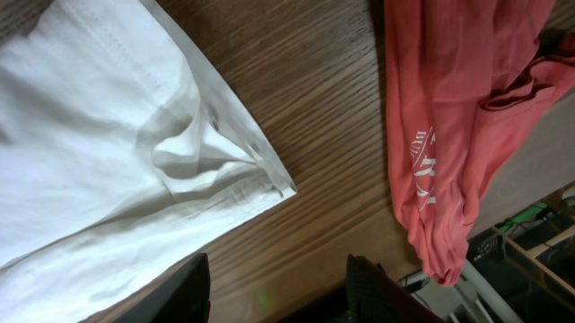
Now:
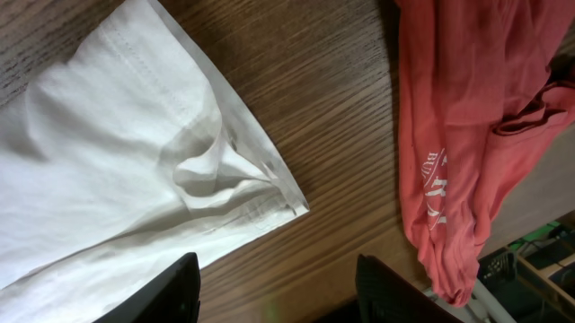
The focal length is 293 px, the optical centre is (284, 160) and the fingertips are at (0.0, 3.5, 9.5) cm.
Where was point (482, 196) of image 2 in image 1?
[471, 175]
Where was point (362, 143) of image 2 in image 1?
[349, 122]
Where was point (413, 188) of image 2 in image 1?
[402, 168]
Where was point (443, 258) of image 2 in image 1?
[433, 239]
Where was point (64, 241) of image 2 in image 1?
[42, 230]
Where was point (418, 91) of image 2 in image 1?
[405, 67]
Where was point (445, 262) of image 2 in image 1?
[434, 242]
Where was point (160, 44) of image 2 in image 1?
[129, 15]
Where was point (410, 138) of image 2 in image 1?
[398, 116]
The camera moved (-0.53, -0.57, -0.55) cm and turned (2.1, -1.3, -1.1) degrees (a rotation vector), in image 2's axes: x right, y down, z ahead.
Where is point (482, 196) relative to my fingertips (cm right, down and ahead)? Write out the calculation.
Same point in image 1: (471, 175)
Lens distortion: small
Without the rotation = (471, 175) rotated by (-2.1, 1.3, 1.1) degrees = (481, 190)
Shift in y = 190 - 196 = -6 px, too small to triangulate
Estimated depth ≈ 22.5 cm
Right of the camera ≈ 15.4 cm
Down from the camera ≈ 2.8 cm
Offset = (right, down, depth) - fingertips = (15.4, 2.8, 22.5) - (0.0, 3.5, 9.5) = (15.4, -0.7, 13.0) cm
Between the fingers? no
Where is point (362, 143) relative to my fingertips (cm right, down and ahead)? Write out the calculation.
Same point in image 1: (349, 122)
Lens distortion: small
Without the rotation = (349, 122) rotated by (-2.1, 1.3, 1.1) degrees = (356, 134)
Shift in y = 134 - 143 = -9 px, too small to triangulate
Estimated depth ≈ 20.3 cm
Right of the camera = (x - centre x) * depth / focal length = (362 - 284) * 20.3 / 293 = 5.4 cm
Down from the camera = (y - centre y) * depth / focal length = (143 - 160) * 20.3 / 293 = -1.2 cm
Offset = (right, down, depth) - fingertips = (5.4, -1.2, 20.3) - (0.0, 3.5, 9.5) = (5.4, -4.7, 10.8) cm
Between the fingers? no
